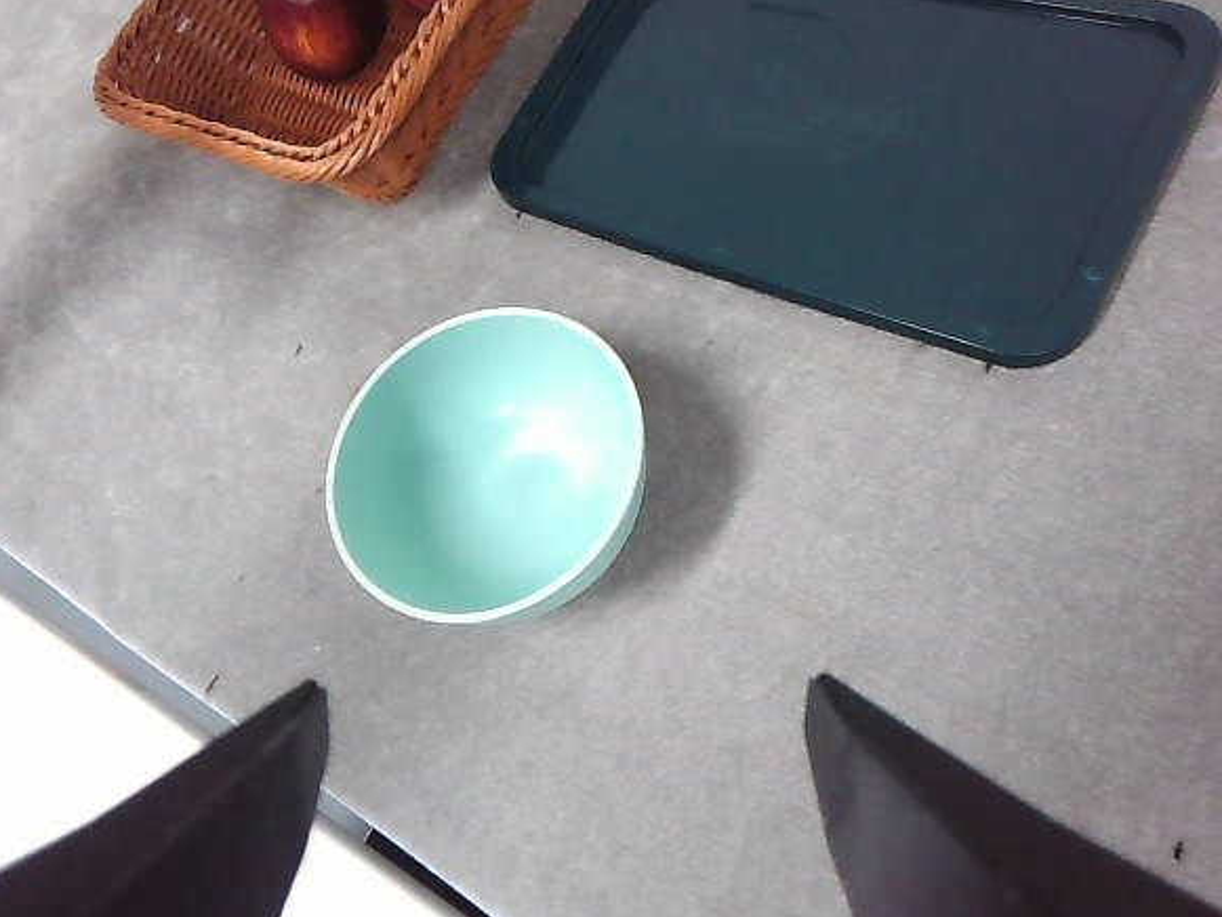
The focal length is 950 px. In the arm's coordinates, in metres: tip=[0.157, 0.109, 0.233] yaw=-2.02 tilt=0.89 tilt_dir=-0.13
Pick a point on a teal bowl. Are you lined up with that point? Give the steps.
Teal bowl: at (486, 457)
Spot straight below the gripper: (802, 853)
Error right in the picture ≈ -0.111 m
Error up in the picture ≈ 0.154 m
Picture right, in the arm's axes = (cos(yaw), sin(yaw)) = (cos(-2.02), sin(-2.02)) = (-0.434, -0.901)
Picture up, in the arm's axes = (-sin(yaw), cos(yaw)) = (0.901, -0.434)
Move = error right × picture right + error up × picture up = -0.111 × (-0.434, -0.901) + 0.154 × (0.901, -0.434) = (0.187, 0.033) m
Goal = tip + move = (0.157, 0.109) + (0.187, 0.033) = (0.344, 0.142) m
Length of the move = √(0.187² + 0.033²) = 0.190 m
Lined up (within 0.02 m)? 0.190 ≥ 0.02, so no
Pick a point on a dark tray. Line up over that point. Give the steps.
Dark tray: at (930, 158)
Spot straight below the gripper: (802, 853)
Error right in the picture ≈ 0.077 m
Error up in the picture ≈ 0.254 m
Picture right, in the arm's axes = (cos(yaw), sin(yaw)) = (cos(-2.02), sin(-2.02)) = (-0.434, -0.901)
Picture up, in the arm's axes = (-sin(yaw), cos(yaw)) = (0.901, -0.434)
Move = error right × picture right + error up × picture up = 0.077 × (-0.434, -0.901) + 0.254 × (0.901, -0.434) = (0.195, -0.180) m
Goal = tip + move = (0.157, 0.109) + (0.195, -0.180) = (0.352, -0.071) m
Length of the move = √(0.195² + (-0.180)²) = 0.265 m
Lined up before the move (within 0.02 m)? 0.265 ≥ 0.02, so no
